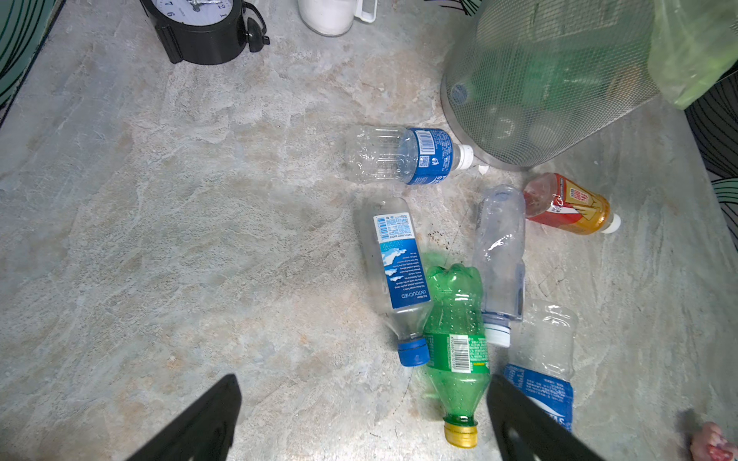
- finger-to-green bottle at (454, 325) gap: 18.6 cm
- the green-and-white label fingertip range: 18.4 cm
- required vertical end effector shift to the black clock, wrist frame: 14.9 cm up
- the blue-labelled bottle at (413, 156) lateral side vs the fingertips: Right
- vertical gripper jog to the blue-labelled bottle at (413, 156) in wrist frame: 3.1 cm up
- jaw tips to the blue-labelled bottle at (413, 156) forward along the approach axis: 24.3 cm
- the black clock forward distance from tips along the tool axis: 29.9 cm
